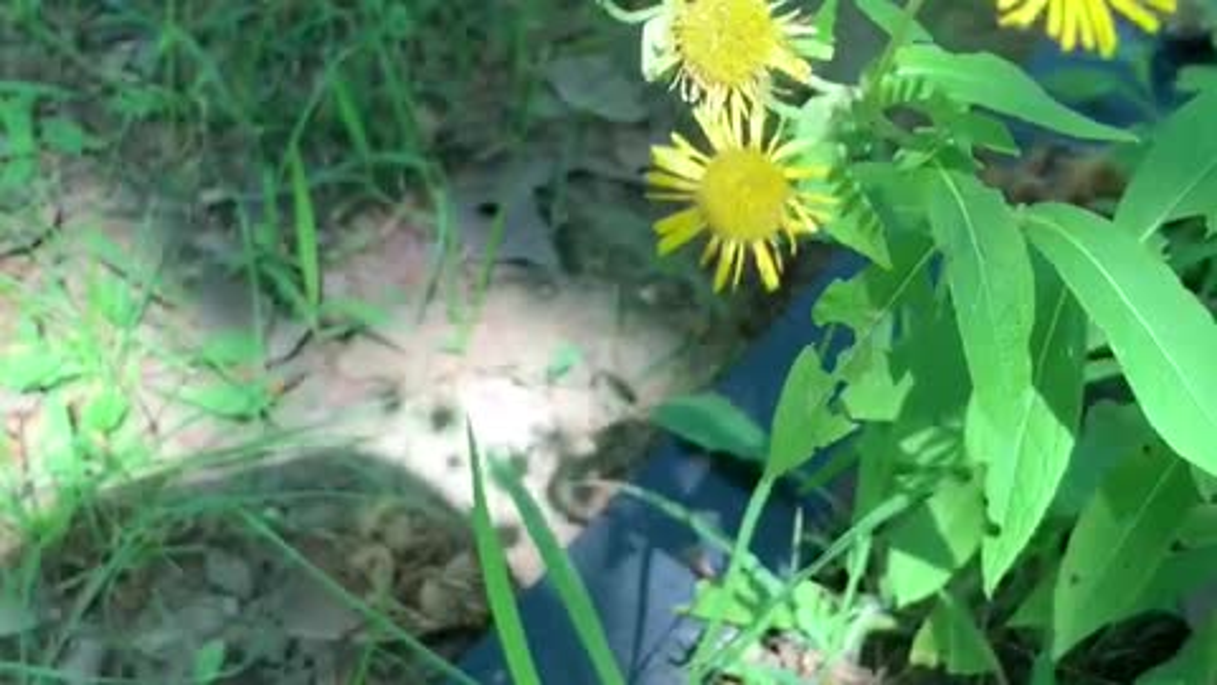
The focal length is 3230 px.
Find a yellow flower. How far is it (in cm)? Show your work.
Pixel: (736, 194)
Endpoints: (657, 145), (797, 237)
Span in the image = sqrt((797 - 657)^2 + (237 - 145)^2) = 168 px
Actual span: about 3.2 cm
Depth = focal length * actual span / span in the image = 3230 * 3.2 / 168 = 61.5 cm
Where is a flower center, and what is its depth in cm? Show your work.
Pixel: (744, 194)
Endpoints: (721, 153), (766, 237)
Span in the image = sqrt((766 - 721)^2 + (237 - 153)^2) = 95 px
Actual span: about 1.8 cm
Depth = focal length * actual span / span in the image = 3230 * 1.8 / 95 = 61.2 cm
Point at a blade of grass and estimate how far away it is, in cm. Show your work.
Pixel: (812, 572)
Endpoints: (703, 673), (906, 493)
Span in the image = sqrt((906 - 703)^2 + (673 - 493)^2) = 271 px
Actual span: about 6.2 cm
Depth = focal length * actual span / span in the image = 3230 * 6.2 / 271 = 73.9 cm
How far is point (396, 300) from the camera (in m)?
0.88
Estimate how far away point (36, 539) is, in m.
0.80
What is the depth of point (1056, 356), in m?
0.64
